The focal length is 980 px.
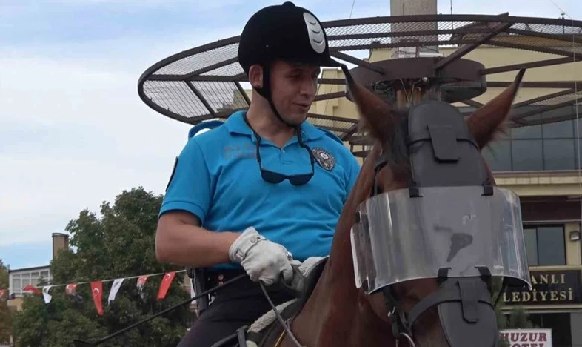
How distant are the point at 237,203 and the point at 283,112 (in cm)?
43

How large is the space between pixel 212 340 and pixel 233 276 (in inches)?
11.2

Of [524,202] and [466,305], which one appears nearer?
[466,305]

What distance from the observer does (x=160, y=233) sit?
3.86 metres

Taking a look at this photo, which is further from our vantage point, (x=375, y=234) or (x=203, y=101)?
(x=203, y=101)

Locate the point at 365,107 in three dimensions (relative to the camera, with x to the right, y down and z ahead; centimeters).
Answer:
(21, -19, 277)

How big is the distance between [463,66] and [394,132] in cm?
953

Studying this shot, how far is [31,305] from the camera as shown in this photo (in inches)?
1679

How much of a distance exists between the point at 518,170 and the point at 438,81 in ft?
66.6

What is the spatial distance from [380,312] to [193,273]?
157cm

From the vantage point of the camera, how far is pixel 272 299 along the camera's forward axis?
3918mm

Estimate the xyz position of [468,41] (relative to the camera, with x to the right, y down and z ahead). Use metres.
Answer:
(2.10, -1.56, 11.57)

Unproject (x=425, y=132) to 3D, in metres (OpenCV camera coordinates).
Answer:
(0.37, -0.11, 2.69)

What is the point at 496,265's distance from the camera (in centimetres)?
257

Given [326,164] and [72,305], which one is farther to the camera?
[72,305]

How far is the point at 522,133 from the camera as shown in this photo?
3116 centimetres

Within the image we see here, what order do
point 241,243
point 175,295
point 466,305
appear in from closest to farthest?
point 466,305, point 241,243, point 175,295

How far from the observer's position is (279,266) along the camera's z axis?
3504mm

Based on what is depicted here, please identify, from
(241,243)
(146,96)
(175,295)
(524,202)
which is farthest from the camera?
(175,295)

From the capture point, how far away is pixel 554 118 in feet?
47.0

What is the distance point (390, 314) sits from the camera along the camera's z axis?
265 centimetres

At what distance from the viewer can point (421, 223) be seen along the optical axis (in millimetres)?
2645

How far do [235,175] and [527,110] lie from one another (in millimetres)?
10364
